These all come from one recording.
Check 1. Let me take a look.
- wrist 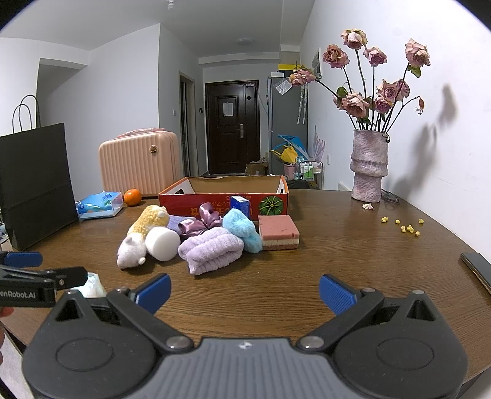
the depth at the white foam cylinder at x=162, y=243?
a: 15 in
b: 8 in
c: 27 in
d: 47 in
a: 15 in
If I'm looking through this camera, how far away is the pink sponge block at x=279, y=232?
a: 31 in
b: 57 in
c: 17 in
c: 17 in
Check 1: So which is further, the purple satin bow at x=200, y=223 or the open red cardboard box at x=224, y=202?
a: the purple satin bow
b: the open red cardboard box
b: the open red cardboard box
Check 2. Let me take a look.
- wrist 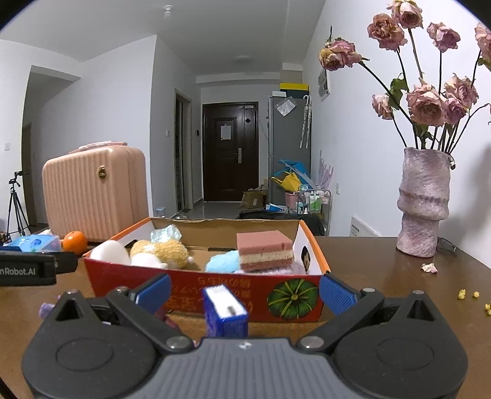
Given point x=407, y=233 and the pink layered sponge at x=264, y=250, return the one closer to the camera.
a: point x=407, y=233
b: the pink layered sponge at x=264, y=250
b: the pink layered sponge at x=264, y=250
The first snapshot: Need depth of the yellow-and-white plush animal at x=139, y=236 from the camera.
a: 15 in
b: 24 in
a: 15 in
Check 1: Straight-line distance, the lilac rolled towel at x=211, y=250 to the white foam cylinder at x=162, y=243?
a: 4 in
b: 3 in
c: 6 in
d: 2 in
a: 4 in
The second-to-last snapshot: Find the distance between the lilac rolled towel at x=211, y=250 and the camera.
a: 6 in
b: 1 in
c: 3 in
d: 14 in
d: 14 in
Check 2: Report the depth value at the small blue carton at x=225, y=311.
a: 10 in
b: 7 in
b: 7 in
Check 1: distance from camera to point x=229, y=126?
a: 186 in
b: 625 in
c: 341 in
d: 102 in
a: 186 in
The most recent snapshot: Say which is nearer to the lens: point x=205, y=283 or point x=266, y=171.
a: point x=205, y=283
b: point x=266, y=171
a: point x=205, y=283
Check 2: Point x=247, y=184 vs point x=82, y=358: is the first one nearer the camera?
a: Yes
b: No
b: No
